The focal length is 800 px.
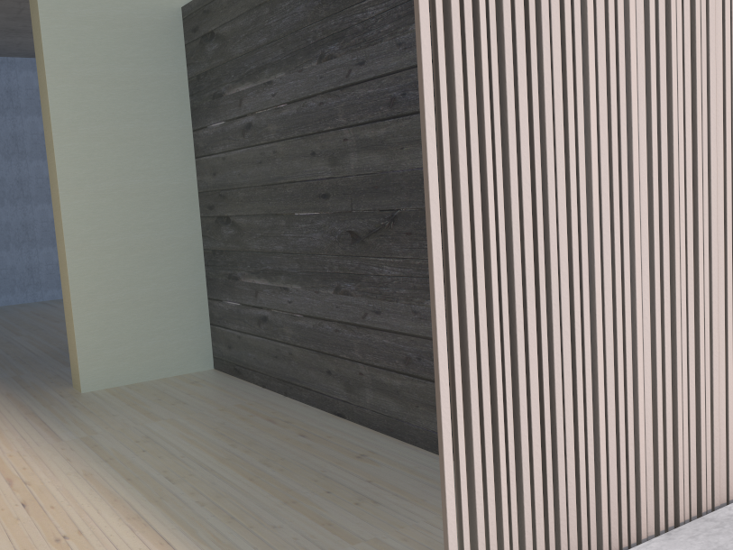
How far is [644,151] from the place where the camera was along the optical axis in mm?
1600

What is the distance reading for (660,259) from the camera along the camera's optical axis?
1.67m

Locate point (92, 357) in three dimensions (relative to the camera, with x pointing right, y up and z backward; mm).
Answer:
(-1542, -465, -4501)

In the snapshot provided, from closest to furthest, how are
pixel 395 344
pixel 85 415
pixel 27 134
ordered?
1. pixel 395 344
2. pixel 85 415
3. pixel 27 134

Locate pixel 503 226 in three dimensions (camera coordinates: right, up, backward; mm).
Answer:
(241, 85, -1405)

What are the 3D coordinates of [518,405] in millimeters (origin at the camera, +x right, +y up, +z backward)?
(279, -239, -1459)

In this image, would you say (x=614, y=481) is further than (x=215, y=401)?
No

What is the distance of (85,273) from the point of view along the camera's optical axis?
4.46 meters

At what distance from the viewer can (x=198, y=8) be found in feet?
14.7

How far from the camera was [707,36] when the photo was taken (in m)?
1.71

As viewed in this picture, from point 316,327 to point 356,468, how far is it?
94 cm

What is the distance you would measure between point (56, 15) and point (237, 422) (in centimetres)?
241

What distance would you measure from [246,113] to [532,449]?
3.02 m

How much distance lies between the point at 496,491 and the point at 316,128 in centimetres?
236

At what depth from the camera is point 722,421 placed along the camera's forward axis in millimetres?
1799

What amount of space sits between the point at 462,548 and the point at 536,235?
58 centimetres

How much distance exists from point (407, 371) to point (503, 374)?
1720mm

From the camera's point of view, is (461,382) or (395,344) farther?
(395,344)

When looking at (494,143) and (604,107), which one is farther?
(604,107)

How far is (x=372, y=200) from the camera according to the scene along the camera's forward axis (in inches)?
127

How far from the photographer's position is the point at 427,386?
3.05 m

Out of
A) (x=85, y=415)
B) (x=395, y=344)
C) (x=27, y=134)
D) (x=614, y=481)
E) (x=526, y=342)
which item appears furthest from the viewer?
(x=27, y=134)

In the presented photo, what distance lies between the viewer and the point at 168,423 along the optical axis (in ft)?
12.3
